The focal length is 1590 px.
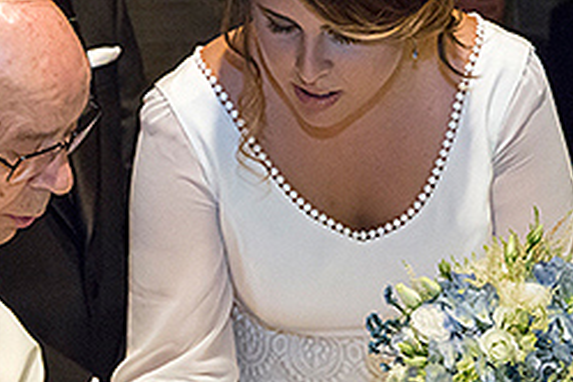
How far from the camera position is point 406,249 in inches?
115

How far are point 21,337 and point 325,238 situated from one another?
0.59 metres

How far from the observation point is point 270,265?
2911 millimetres

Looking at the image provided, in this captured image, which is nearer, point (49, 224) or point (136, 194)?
point (136, 194)

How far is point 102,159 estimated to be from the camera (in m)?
3.46

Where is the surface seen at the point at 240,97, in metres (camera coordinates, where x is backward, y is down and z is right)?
(-2.96, -0.17, -0.09)

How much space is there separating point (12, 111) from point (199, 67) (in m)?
0.91

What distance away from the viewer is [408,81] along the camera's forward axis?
2.99 metres

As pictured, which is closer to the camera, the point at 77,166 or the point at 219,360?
the point at 219,360

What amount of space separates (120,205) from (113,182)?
0.06 m

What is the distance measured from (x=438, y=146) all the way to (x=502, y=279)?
781mm

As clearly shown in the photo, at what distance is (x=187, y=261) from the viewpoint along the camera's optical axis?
2856 millimetres

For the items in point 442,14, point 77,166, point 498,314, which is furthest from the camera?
point 77,166

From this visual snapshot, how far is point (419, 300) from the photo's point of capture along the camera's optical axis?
2229 millimetres

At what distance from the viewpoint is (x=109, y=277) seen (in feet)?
11.4

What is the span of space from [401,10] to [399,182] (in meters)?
0.46

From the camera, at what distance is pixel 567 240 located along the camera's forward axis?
2734 mm

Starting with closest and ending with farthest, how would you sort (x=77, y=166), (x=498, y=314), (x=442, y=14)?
(x=498, y=314) < (x=442, y=14) < (x=77, y=166)

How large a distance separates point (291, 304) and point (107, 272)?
678 millimetres

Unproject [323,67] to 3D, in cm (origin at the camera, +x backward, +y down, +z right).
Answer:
(-259, -20, 6)

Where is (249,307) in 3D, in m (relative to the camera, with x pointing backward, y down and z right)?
(-2.98, 0.22, -0.07)

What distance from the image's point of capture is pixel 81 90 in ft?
7.12
